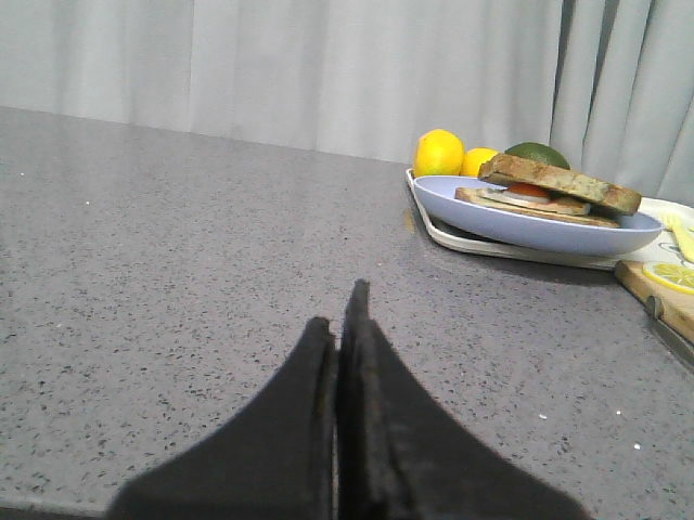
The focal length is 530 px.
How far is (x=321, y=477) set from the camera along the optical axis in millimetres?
67

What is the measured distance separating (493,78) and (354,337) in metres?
0.707

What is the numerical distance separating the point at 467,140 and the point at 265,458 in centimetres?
75.7

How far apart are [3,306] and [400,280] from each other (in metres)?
0.251

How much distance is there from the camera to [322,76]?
74.6cm

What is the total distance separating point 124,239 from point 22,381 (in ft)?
0.559

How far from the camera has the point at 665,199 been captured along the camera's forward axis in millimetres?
817

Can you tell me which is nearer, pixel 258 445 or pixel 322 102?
pixel 258 445

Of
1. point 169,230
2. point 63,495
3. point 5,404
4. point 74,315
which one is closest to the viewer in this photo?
point 63,495

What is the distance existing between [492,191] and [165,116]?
1.610ft

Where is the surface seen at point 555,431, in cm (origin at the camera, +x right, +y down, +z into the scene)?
(10.0, 9.4, 25.8)

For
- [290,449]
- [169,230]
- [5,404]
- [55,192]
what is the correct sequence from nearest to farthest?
[290,449] < [5,404] < [169,230] < [55,192]

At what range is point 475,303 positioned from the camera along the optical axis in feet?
1.232

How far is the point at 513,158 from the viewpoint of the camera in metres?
0.474

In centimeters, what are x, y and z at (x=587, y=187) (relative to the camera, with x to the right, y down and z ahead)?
(20.9, -4.2, 46.7)

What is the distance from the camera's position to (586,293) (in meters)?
0.420

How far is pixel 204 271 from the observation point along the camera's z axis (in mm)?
368

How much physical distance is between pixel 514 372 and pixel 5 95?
31.01 inches

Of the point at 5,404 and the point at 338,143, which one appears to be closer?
the point at 5,404

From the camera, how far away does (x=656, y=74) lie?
2.449 ft

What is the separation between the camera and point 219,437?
71 millimetres

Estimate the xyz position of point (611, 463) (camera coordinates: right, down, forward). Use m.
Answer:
(0.119, 0.103, 0.242)

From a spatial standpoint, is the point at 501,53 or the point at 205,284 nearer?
the point at 205,284
